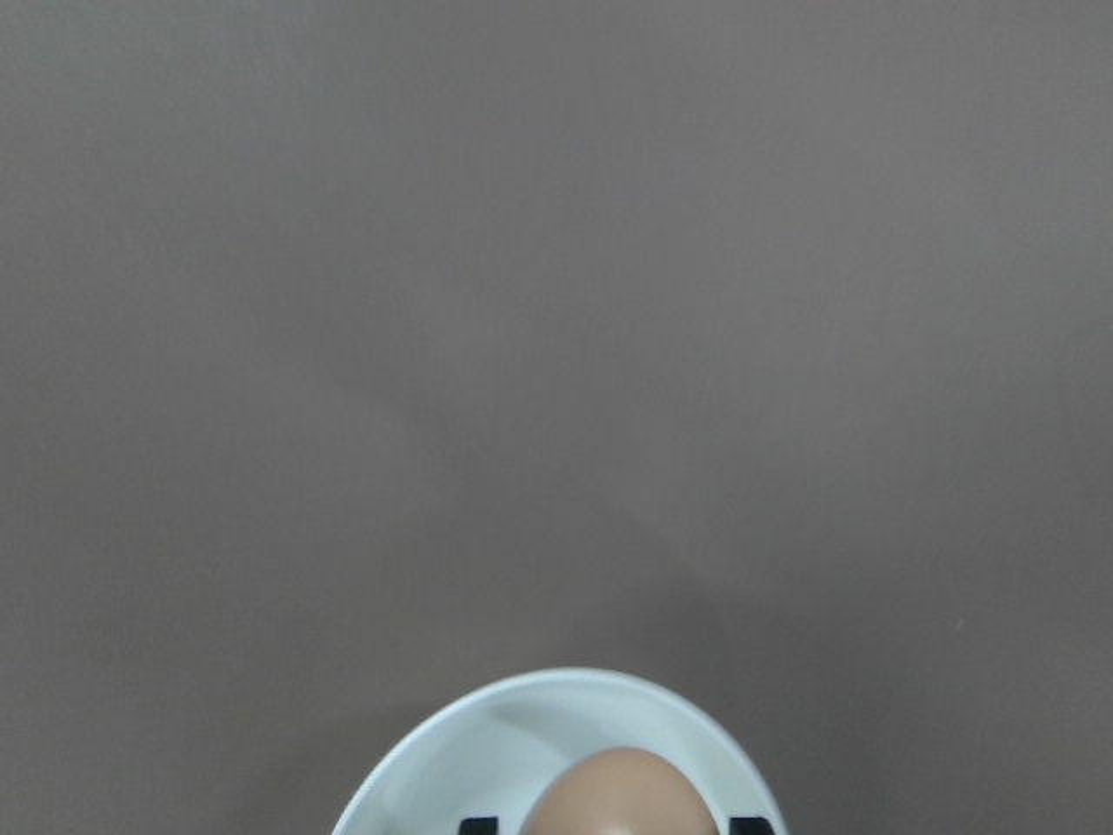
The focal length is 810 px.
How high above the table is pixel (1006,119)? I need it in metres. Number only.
0.000

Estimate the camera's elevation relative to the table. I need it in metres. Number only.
0.240

